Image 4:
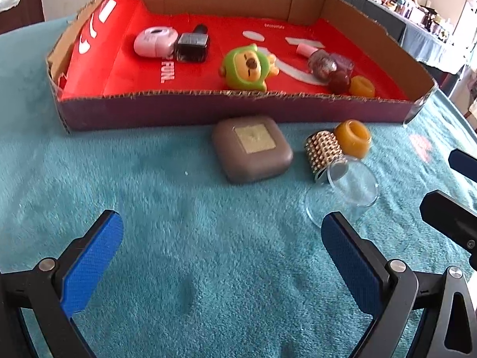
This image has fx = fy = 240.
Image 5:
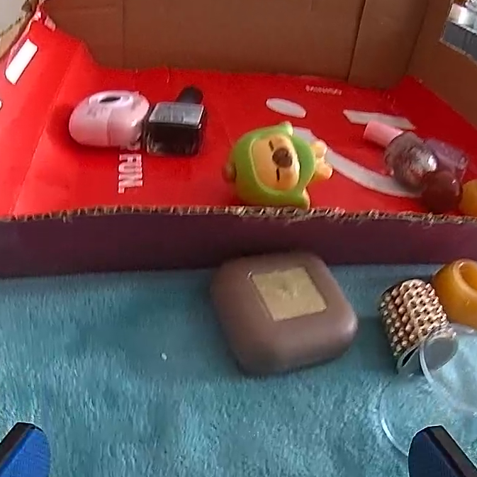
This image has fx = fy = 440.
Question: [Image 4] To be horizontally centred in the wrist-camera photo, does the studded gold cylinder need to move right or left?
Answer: left

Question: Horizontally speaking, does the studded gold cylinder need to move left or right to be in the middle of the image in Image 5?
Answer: left

